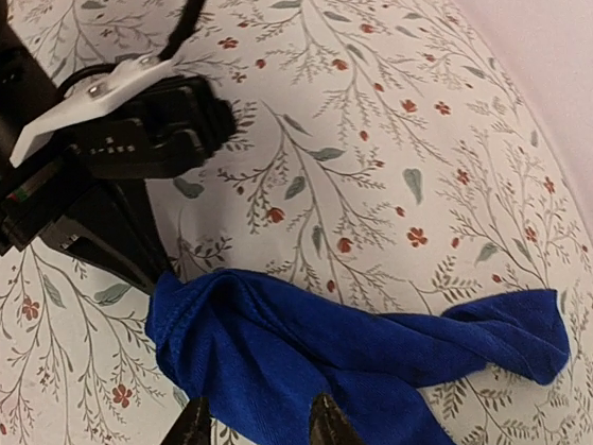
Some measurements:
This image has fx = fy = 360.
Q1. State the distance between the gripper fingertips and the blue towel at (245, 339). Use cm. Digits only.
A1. 9.6

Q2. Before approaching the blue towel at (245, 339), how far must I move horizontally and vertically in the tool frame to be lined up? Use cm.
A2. 0.6 left; 4.9 down

